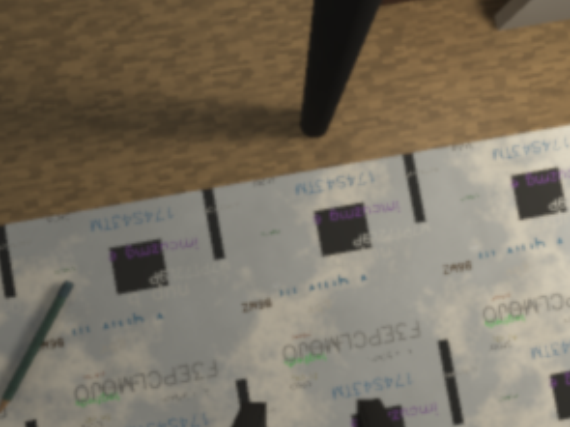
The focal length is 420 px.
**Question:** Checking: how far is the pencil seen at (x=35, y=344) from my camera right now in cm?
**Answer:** Looks like 42.4 centimeters.

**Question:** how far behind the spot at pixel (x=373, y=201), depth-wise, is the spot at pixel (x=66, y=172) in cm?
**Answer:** About 84.8 centimeters.

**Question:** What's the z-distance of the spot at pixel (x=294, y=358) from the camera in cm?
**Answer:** It's 43.0 centimeters away.

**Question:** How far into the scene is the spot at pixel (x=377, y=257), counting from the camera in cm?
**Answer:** It's roughly 43.1 centimeters from the lens.

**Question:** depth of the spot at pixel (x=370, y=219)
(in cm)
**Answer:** 43.2 centimeters.

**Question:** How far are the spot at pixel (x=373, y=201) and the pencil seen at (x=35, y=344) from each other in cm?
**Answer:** Close to 36.6 centimeters.

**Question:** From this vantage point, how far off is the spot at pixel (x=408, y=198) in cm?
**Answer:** Its depth is about 43.2 centimeters.

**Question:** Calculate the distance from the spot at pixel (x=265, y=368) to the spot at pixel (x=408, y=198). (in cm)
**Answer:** It's about 22.9 centimeters.

